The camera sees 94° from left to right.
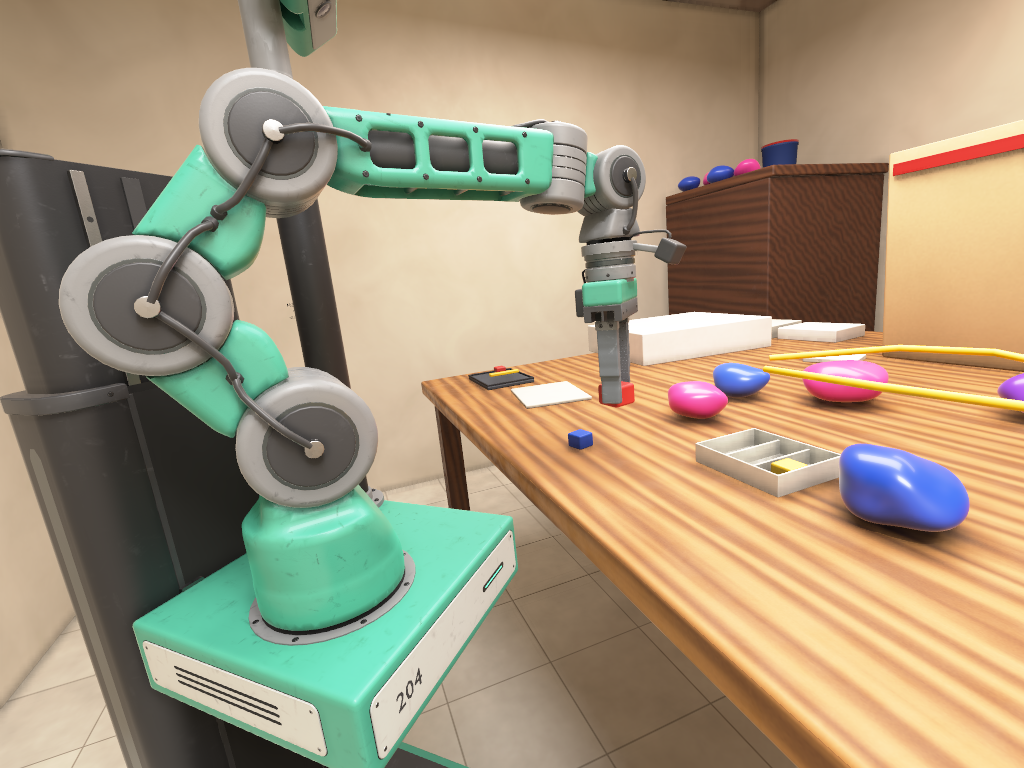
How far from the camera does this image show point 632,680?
1.267 metres

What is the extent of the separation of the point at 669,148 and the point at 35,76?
3032mm

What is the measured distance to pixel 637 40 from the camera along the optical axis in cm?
272.8

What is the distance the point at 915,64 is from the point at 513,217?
6.755 feet

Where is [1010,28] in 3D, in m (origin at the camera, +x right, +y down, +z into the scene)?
(2.067, -1.474, 1.972)

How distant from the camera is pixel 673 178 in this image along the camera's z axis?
2.963 metres

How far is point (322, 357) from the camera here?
2.000 feet

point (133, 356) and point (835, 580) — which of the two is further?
point (835, 580)

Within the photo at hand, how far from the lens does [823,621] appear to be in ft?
1.415

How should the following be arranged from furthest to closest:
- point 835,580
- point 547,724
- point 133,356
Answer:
1. point 547,724
2. point 835,580
3. point 133,356

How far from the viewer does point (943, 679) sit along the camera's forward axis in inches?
14.29

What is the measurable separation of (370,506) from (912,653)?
0.479m

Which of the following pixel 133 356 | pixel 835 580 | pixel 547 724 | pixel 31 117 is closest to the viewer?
pixel 133 356

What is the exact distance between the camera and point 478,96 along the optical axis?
2.467m

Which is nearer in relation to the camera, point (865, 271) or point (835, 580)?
point (835, 580)

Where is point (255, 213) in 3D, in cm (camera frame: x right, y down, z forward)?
(-20.6, -13.7, 38.1)

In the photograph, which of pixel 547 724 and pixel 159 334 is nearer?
pixel 159 334

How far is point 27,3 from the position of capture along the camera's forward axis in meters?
1.821

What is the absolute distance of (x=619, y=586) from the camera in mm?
568

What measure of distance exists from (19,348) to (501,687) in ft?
4.183

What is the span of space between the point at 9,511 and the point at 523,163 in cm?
207.3

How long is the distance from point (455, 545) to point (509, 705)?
939 millimetres

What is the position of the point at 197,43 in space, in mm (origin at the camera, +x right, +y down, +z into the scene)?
(-1338, -1448, 2024)
